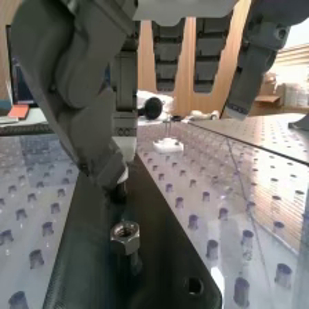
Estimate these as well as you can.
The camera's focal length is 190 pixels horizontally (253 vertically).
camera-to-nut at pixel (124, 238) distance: 8.2 centimeters.
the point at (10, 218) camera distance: 14.1 centimeters.
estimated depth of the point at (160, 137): 36.9 centimeters.
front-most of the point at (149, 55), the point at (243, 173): The point at (243, 173).
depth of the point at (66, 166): 24.1 centimeters.
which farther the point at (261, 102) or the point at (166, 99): The point at (261, 102).
